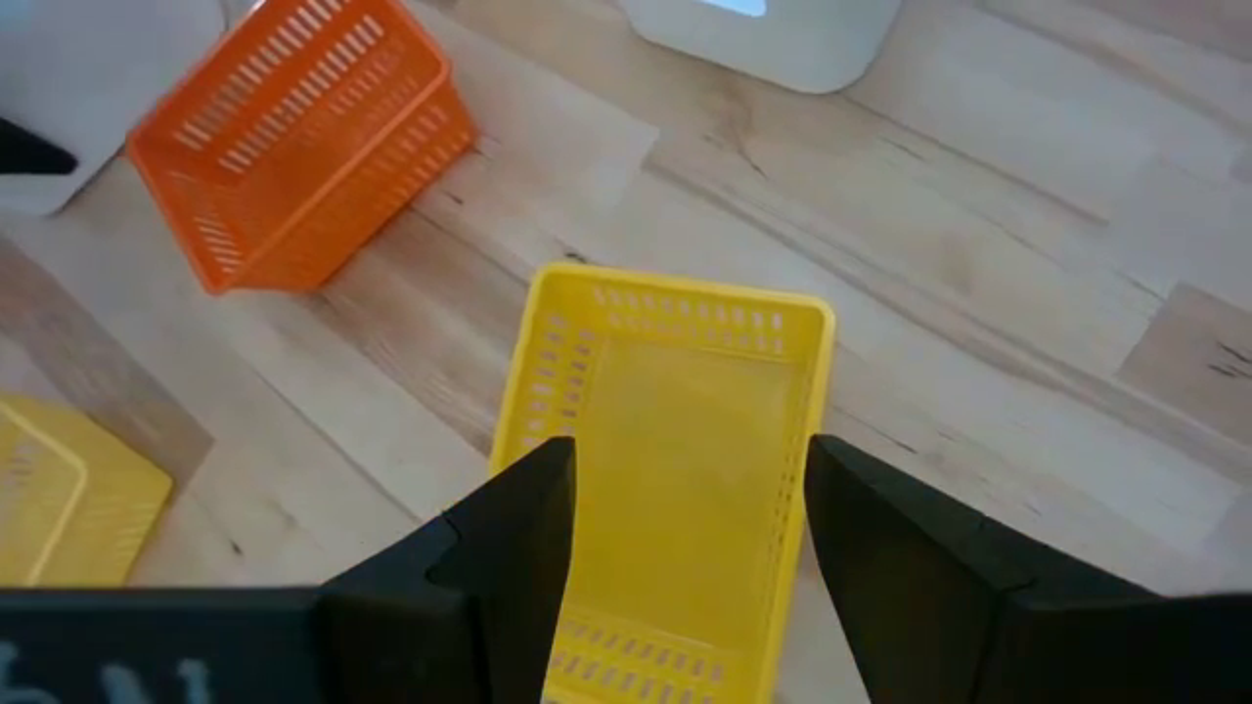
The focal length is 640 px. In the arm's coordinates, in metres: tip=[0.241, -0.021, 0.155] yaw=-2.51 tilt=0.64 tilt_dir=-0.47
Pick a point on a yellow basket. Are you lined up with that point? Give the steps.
Yellow basket: at (675, 460)
Spot straight below the gripper: (787, 481)
Gap right in the image ≈ -0.047 m
Gap up in the image ≈ 0.009 m
Image right, in the arm's axes = (cos(yaw), sin(yaw)) = (cos(-2.51), sin(-2.51)) = (-0.807, -0.590)
Image up, in the arm's axes = (-sin(yaw), cos(yaw)) = (0.590, -0.807)
Move = gap right · image right + gap up · image up = -0.047 · (-0.807, -0.590) + 0.009 · (0.590, -0.807) = (0.043, 0.020) m
Target = tip + move = (0.241, -0.021) + (0.043, 0.020) = (0.284, -0.001) m
Length of the move = √(0.043² + 0.020²) = 0.047 m
Lined up (within 0.02 m)? 0.047 ≥ 0.02, so no
